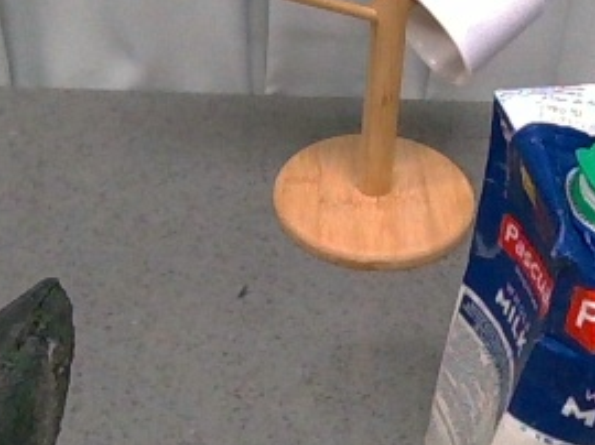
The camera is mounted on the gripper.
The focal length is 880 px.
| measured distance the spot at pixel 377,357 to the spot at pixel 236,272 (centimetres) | 10 |
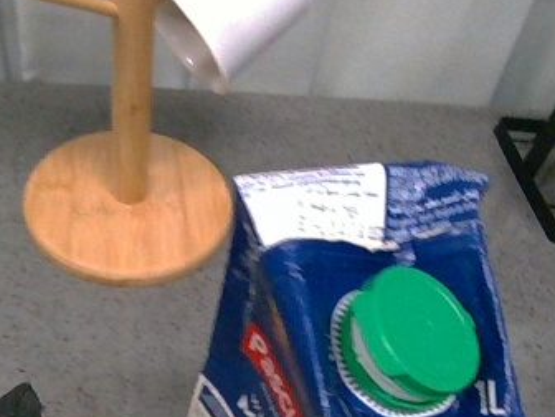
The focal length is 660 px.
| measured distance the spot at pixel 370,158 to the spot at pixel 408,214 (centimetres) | 36 |
